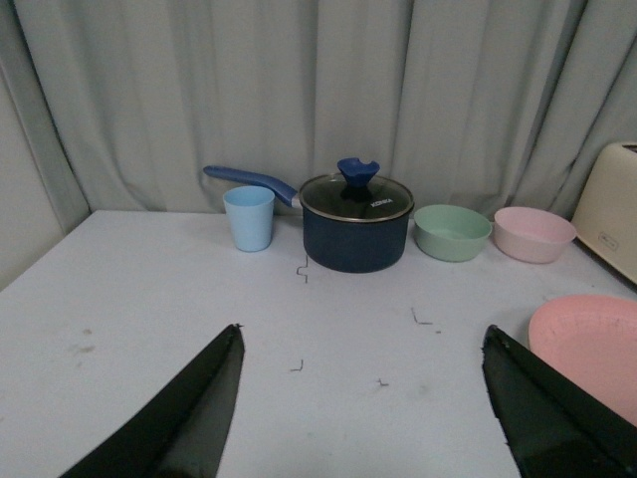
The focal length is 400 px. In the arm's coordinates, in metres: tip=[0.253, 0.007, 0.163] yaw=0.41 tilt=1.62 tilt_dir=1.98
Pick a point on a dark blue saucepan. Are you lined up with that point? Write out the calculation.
Dark blue saucepan: pixel (357, 227)
Where the gripper would land if lowered vertically: below the image
Gap right in the image ≈ 0.050 m
Gap up in the image ≈ 0.398 m
Image right, in the arm's axes = (cos(yaw), sin(yaw)) = (cos(0.41), sin(0.41)) = (0.917, 0.399)
Image up, in the arm's axes = (-sin(yaw), cos(yaw)) = (-0.399, 0.917)
Move = gap right * image right + gap up * image up = 0.050 * (0.917, 0.399) + 0.398 * (-0.399, 0.917) = (-0.113, 0.385) m
Goal = tip + move = (0.253, 0.007) + (-0.113, 0.385) = (0.140, 0.392) m
Length of the move = sqrt((-0.113)^2 + 0.385^2) = 0.401 m
Lined up (within 0.02 m)? 0.401 >= 0.02, so no
